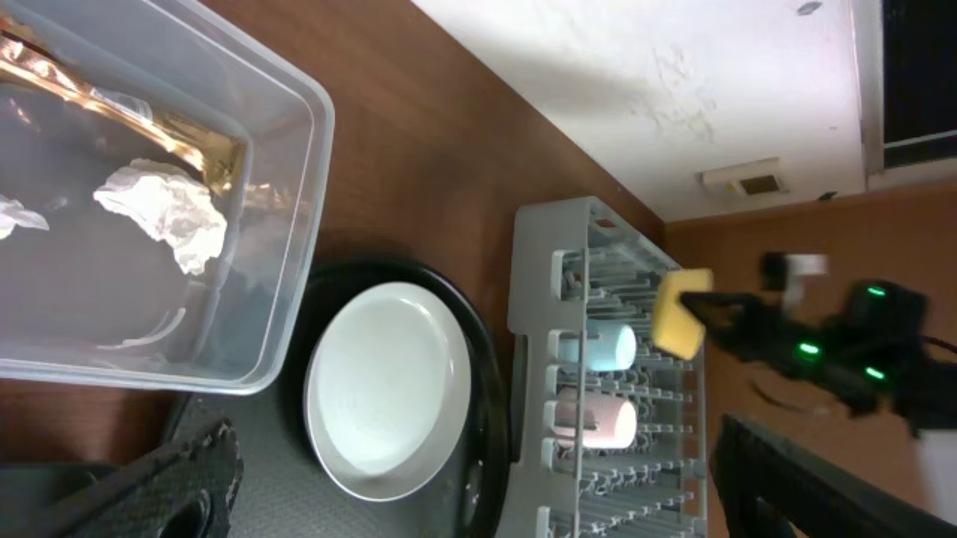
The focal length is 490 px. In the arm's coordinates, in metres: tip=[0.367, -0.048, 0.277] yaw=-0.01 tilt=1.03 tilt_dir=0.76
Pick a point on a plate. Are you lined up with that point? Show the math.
Plate: at (391, 375)
Going straight down, the gripper lands at: (145, 390)
Gap right in the picture ≈ 0.223 m
Gap up in the picture ≈ 0.000 m
Picture right, in the arm's axes = (cos(yaw), sin(yaw)) = (cos(-0.01), sin(-0.01)) = (1.000, -0.010)
Picture up, in the arm's axes = (-sin(yaw), cos(yaw)) = (0.010, 1.000)
Move = gap right × picture right + gap up × picture up = 0.223 × (1.000, -0.010) + 0.000 × (0.010, 1.000) = (0.223, -0.002) m
Goal = tip + move = (0.367, -0.048) + (0.223, -0.002) = (0.590, -0.050) m
Length of the move = √(0.223² + (-0.002)²) = 0.223 m
Lined up (within 0.02 m)? 0.223 ≥ 0.02, so no
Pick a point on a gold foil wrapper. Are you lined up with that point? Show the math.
Gold foil wrapper: at (211, 151)
Going straight down, the gripper lands at: (145, 390)
Gap right in the picture ≈ 0.038 m
Gap up in the picture ≈ 0.146 m
Picture right, in the arm's axes = (cos(yaw), sin(yaw)) = (cos(-0.01), sin(-0.01)) = (1.000, -0.010)
Picture up, in the arm's axes = (-sin(yaw), cos(yaw)) = (0.010, 1.000)
Move = gap right × picture right + gap up × picture up = 0.038 × (1.000, -0.010) + 0.146 × (0.010, 1.000) = (0.039, 0.146) m
Goal = tip + move = (0.367, -0.048) + (0.039, 0.146) = (0.406, 0.098) m
Length of the move = √(0.039² + 0.146²) = 0.151 m
Lined up (within 0.02 m)? 0.151 ≥ 0.02, so no
